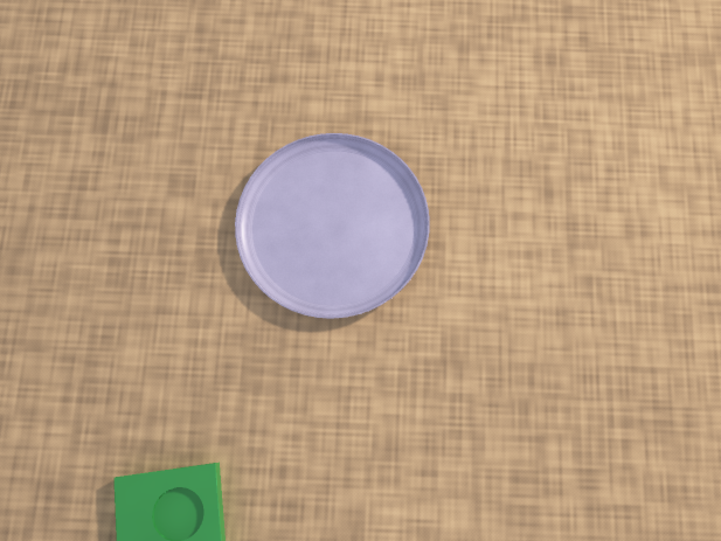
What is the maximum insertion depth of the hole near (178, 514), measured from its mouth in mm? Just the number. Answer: 4
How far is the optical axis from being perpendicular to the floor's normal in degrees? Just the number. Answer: 75
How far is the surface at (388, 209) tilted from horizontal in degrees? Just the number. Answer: 0
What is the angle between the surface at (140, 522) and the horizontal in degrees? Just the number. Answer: 0
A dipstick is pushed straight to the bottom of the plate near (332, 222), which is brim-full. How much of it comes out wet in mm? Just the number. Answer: 8
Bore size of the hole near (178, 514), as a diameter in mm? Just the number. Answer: 32
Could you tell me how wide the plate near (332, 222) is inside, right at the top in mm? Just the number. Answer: 133
